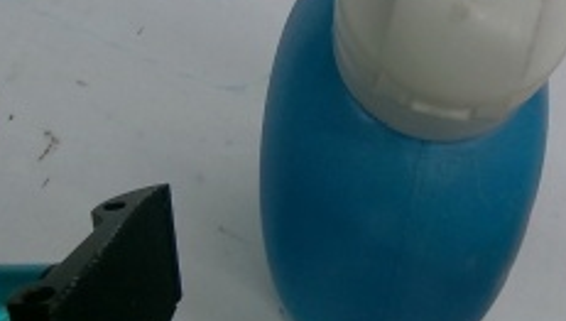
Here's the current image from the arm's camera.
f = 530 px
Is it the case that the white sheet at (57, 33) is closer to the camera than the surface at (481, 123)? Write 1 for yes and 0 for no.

0

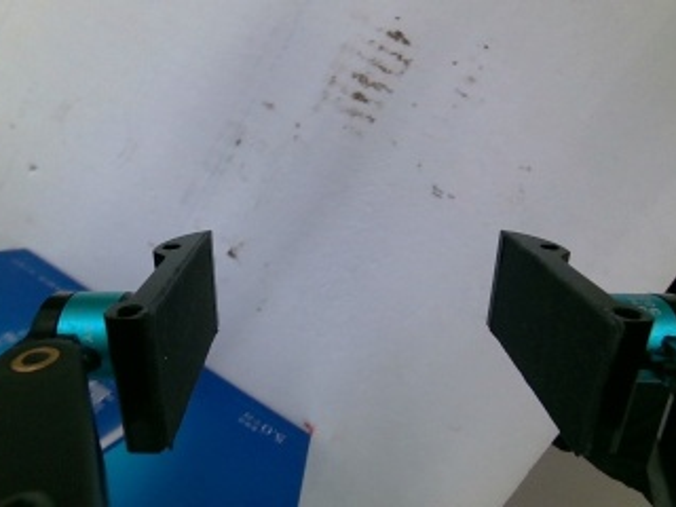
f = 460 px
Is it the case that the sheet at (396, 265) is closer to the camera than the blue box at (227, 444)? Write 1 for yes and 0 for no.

0

